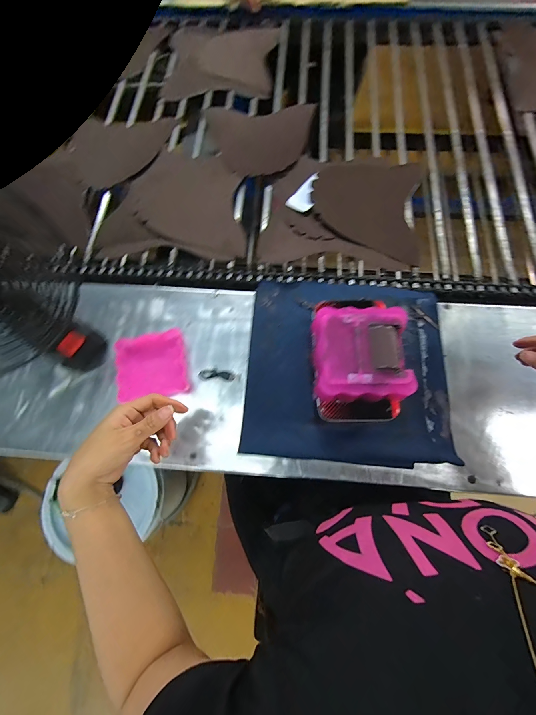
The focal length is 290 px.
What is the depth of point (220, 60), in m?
0.727
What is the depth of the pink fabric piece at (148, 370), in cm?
46.4
